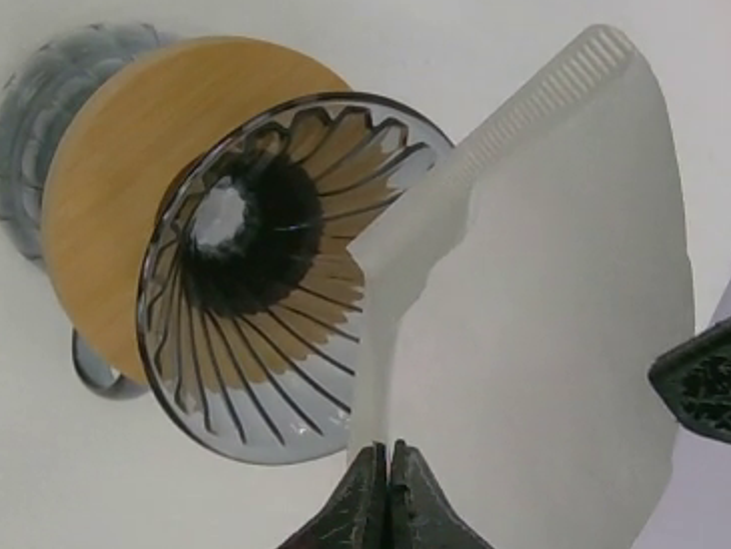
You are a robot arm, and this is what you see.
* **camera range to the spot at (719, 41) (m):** 0.534
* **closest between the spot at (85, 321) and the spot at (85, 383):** spot at (85, 321)
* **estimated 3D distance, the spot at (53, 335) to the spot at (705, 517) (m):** 0.540
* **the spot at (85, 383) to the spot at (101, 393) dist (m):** 0.010
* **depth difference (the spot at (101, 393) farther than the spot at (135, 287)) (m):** 0.121
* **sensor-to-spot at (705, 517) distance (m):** 0.631
